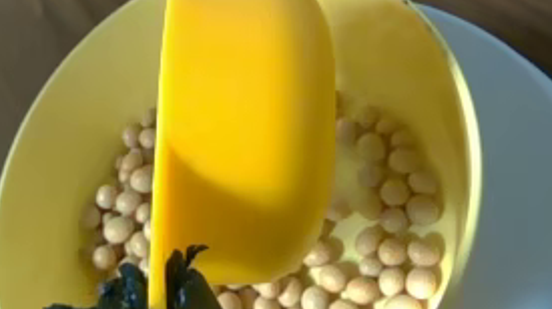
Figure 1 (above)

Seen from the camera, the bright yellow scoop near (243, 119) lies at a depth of 10.3 centimeters.
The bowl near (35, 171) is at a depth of 17.5 centimeters.
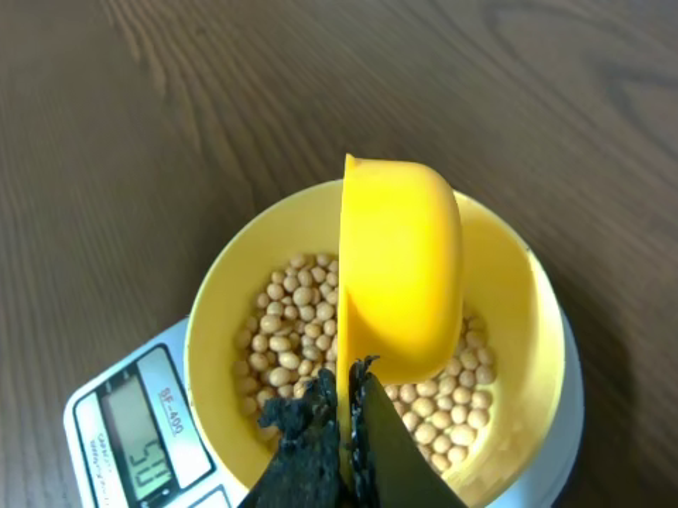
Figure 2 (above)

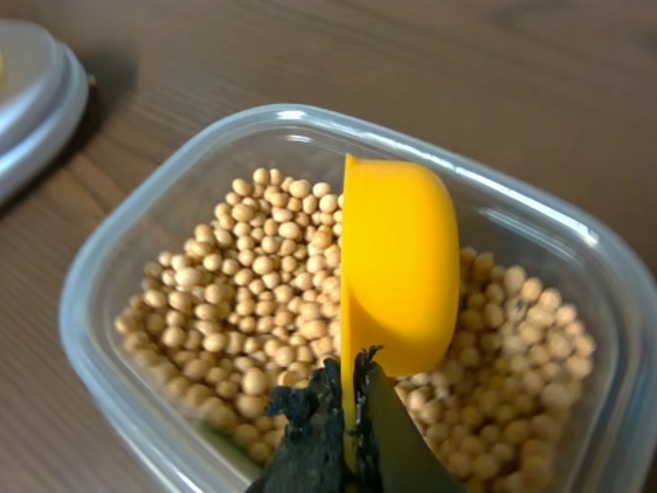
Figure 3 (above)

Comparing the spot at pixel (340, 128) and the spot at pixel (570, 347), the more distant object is the spot at pixel (340, 128).
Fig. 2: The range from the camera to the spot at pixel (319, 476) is 6.1 centimeters.
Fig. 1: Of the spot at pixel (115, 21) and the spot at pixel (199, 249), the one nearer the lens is the spot at pixel (199, 249).
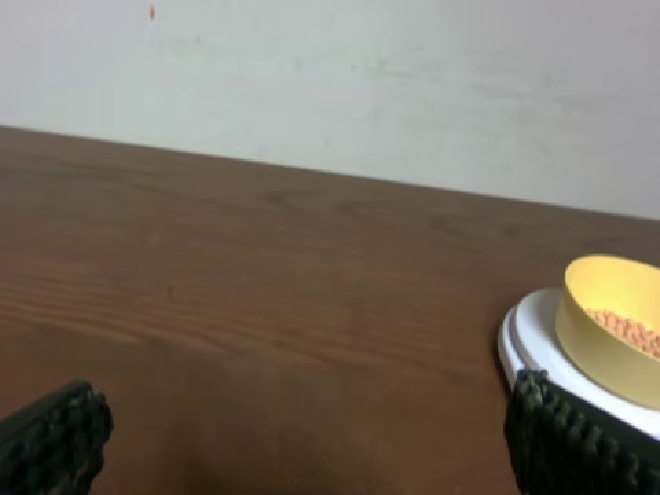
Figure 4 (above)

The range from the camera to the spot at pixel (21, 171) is 48.1 centimeters.
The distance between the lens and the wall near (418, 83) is 54.9 centimeters.
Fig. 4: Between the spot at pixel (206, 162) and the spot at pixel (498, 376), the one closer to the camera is the spot at pixel (498, 376).
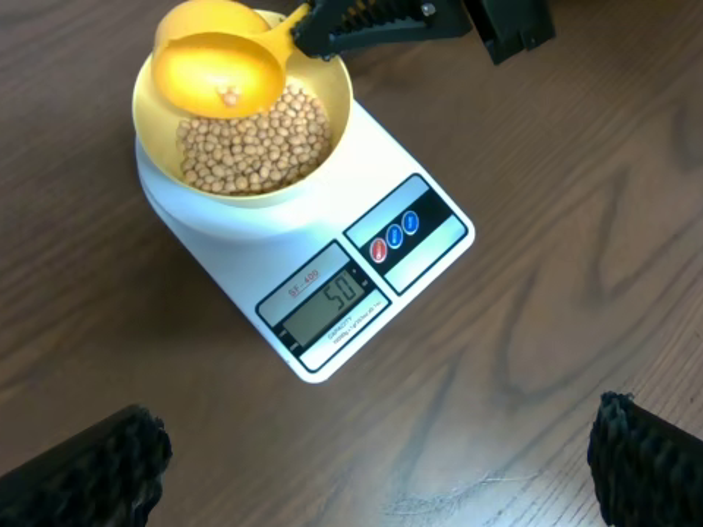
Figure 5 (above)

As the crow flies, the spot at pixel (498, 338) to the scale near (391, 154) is 14.5 centimeters.
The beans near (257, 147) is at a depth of 28.9 centimeters.
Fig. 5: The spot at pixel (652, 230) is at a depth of 34.0 centimeters.
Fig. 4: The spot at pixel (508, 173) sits 61.7 centimeters from the camera.
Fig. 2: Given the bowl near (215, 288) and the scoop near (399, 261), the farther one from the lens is the bowl.
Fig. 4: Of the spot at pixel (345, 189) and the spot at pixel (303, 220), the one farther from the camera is the spot at pixel (345, 189).
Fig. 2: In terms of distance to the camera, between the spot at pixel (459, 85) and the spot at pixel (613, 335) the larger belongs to the spot at pixel (459, 85).
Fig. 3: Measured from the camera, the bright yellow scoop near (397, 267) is 10.2 centimeters away.
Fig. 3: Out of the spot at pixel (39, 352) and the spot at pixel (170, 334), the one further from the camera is the spot at pixel (39, 352).
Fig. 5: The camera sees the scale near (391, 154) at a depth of 32.6 centimeters.
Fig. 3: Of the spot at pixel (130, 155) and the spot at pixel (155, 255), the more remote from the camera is the spot at pixel (130, 155).
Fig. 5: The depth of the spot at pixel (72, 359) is 30.5 centimeters.
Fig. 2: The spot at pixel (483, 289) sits 17.2 centimeters from the camera.
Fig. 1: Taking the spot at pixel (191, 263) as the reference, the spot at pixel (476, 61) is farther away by 7.8 centimeters.
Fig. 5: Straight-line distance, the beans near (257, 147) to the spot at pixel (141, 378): 16.0 centimeters.
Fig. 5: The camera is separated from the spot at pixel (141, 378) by 30.3 centimeters.
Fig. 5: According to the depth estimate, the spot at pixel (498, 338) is 31.5 centimeters from the camera.
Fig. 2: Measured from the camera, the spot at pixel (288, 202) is 17.7 centimeters away.
